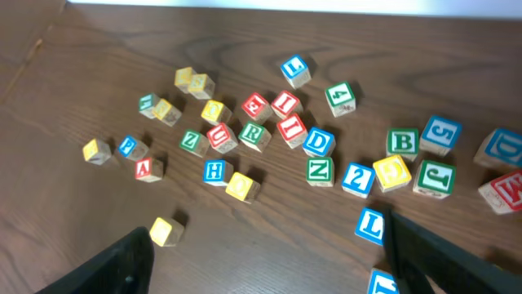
Operator: Would light from a torch held at the cube at (394, 176) have to travel right or left across the picture to reach the yellow block at (240, 184)?
Robot: Left
Operator: Suppose the yellow block at (240, 184) and the cube at (394, 176) swapped positions. From the camera's view, which side of the yellow block at (240, 184) would the cube at (394, 176) sit on, right or left?
Robot: Left
